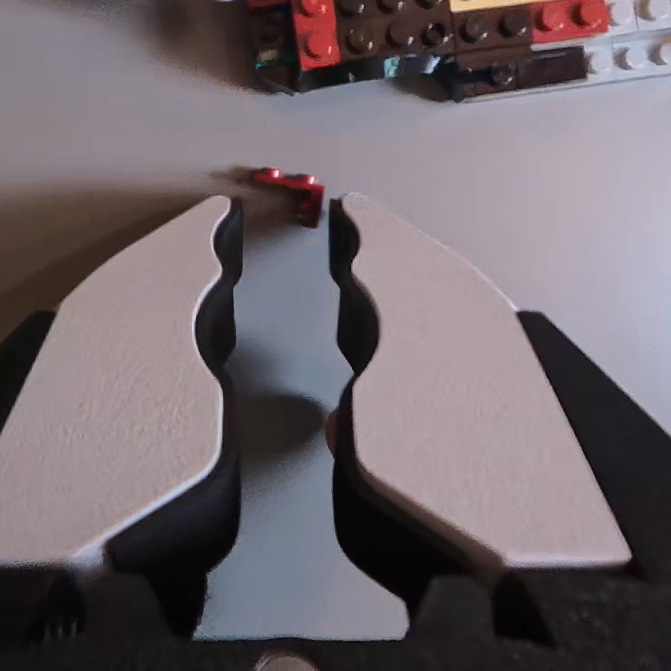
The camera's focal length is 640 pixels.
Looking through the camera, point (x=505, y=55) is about 13 cm away.
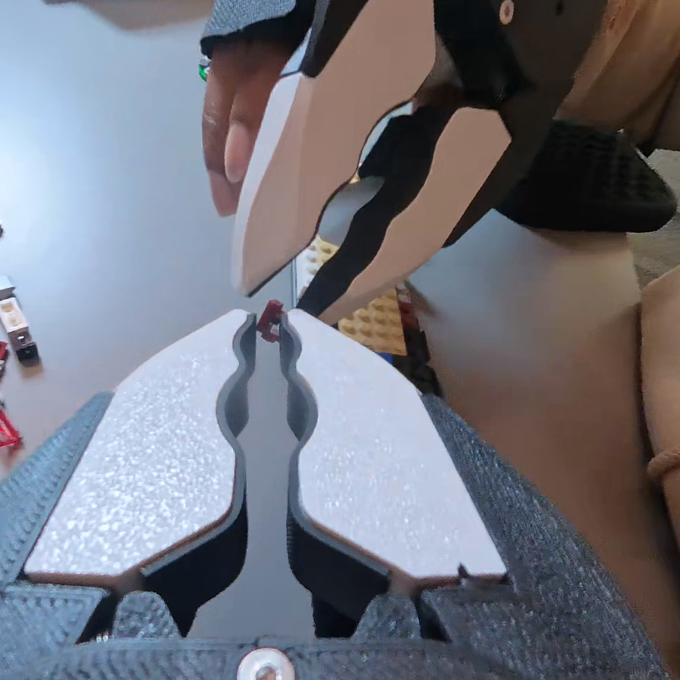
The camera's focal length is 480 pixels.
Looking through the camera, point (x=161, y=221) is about 25 cm away.
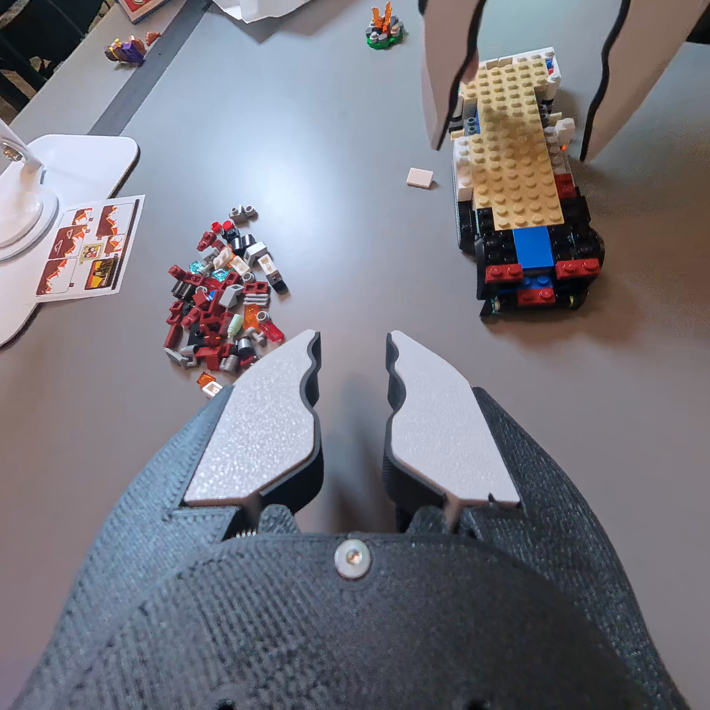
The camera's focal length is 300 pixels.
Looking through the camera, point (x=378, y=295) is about 18 cm away.
